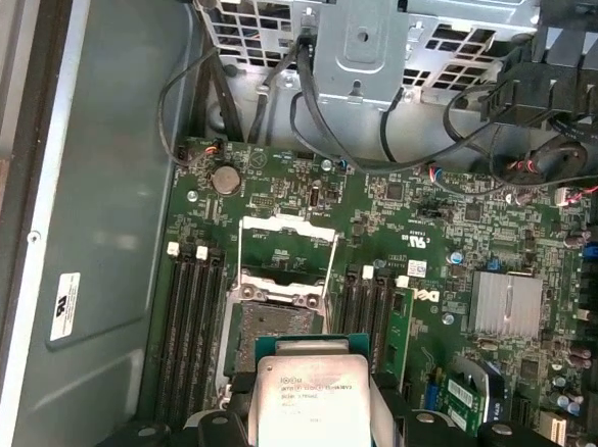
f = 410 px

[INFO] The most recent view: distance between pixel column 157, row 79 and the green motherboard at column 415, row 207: 0.196 m
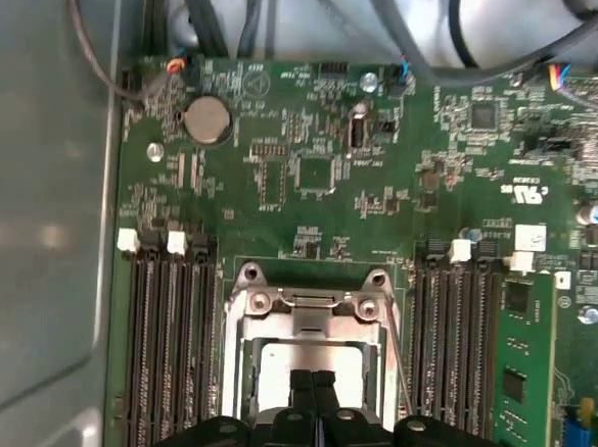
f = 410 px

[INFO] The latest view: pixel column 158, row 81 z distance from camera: 0.166 m
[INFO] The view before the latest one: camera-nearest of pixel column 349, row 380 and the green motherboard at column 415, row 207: pixel column 349, row 380
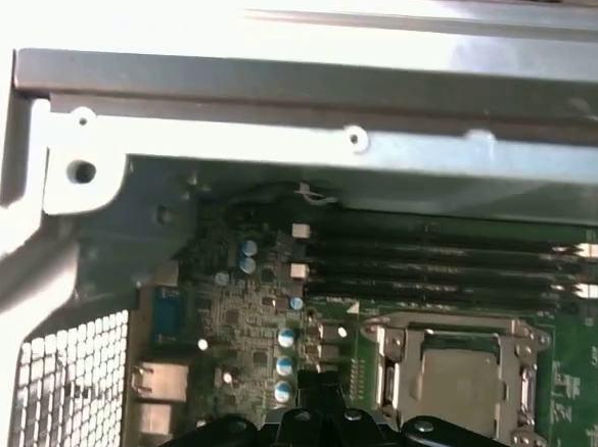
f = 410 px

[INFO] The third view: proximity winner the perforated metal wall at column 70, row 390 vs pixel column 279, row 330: the perforated metal wall at column 70, row 390
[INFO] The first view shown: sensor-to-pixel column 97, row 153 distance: 0.196 m
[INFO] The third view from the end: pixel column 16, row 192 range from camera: 0.147 m
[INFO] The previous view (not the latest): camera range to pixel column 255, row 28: 0.200 m
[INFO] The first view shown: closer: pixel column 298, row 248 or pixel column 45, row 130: pixel column 45, row 130
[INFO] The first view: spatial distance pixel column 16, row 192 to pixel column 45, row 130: 0.025 m
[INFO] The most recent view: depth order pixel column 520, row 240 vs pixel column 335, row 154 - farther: pixel column 520, row 240
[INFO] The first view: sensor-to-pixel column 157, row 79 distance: 0.254 m
